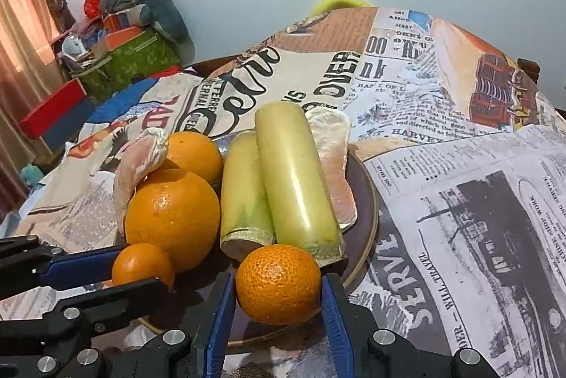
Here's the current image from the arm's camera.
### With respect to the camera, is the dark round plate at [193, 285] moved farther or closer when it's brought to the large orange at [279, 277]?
Closer

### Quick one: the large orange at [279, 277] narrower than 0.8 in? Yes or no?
No

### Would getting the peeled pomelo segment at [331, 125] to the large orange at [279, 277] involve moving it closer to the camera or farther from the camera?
Closer

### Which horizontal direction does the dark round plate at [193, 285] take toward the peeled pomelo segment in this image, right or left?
Right

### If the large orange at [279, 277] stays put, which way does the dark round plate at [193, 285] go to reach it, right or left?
Right

